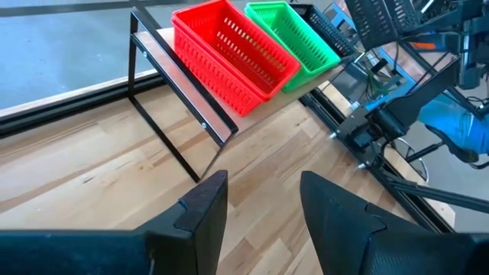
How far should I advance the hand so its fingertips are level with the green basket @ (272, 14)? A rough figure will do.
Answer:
about 0.40 m
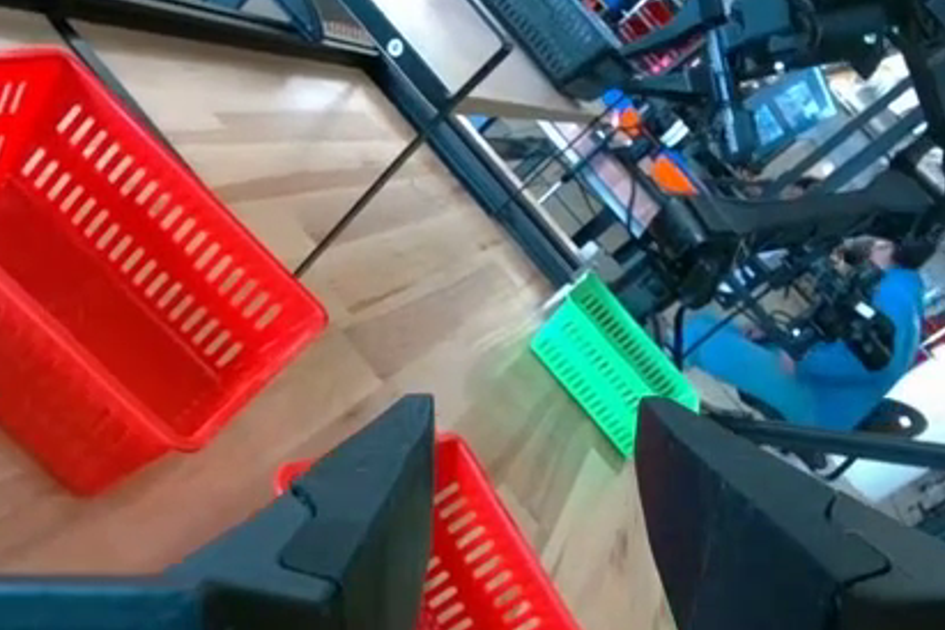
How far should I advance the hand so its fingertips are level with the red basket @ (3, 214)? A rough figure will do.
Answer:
about 0.19 m
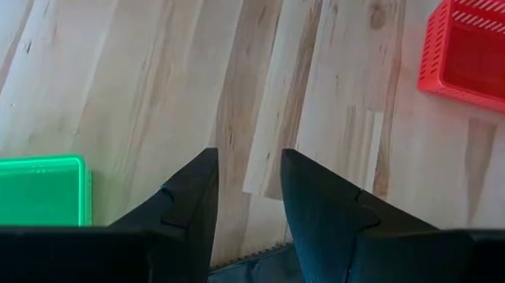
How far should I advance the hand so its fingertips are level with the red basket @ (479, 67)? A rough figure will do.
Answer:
about 0.25 m
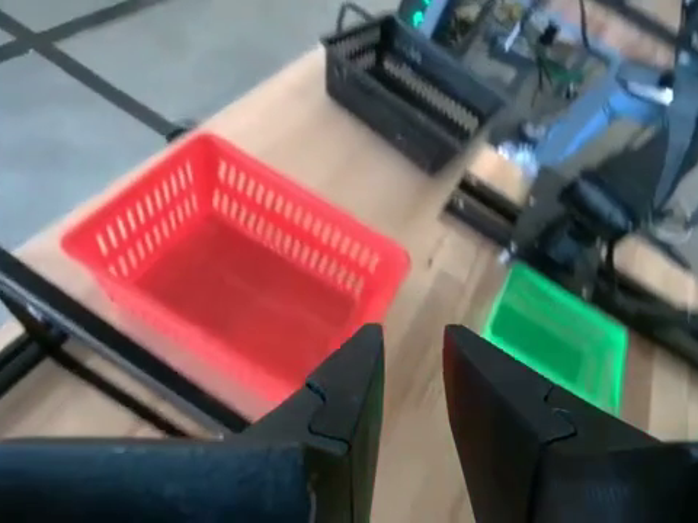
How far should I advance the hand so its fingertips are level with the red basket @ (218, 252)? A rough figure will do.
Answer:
about 0.20 m
